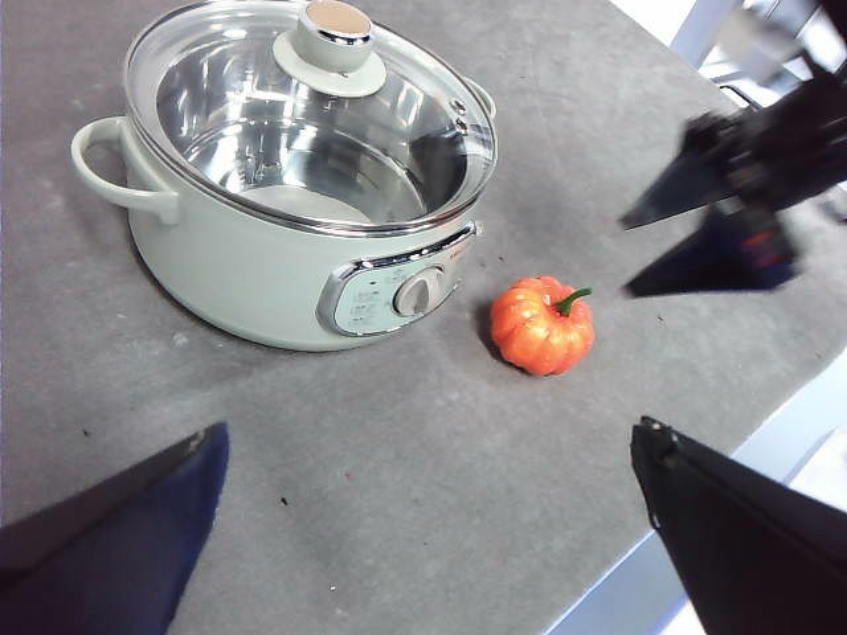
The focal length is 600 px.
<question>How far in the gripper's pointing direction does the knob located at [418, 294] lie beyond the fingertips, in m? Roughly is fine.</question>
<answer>Close to 0.27 meters.</answer>
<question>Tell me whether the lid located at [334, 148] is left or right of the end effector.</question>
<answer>Should be left.</answer>
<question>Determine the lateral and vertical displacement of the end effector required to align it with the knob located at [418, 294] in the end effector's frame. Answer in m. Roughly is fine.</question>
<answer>The sideways and vertical offset from the gripper's axis to the knob located at [418, 294] is 0.01 meters to the left and 0.06 meters down.</answer>
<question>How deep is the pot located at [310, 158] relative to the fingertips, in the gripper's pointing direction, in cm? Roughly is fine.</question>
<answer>It's 40 centimeters.</answer>
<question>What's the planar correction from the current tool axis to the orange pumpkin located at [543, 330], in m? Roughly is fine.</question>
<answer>Move the gripper 0.08 meters to the right and 0.10 meters down.</answer>
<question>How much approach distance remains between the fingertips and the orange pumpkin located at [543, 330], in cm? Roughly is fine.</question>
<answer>Around 31 centimeters to go.</answer>
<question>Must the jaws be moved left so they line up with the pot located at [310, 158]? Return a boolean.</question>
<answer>True</answer>
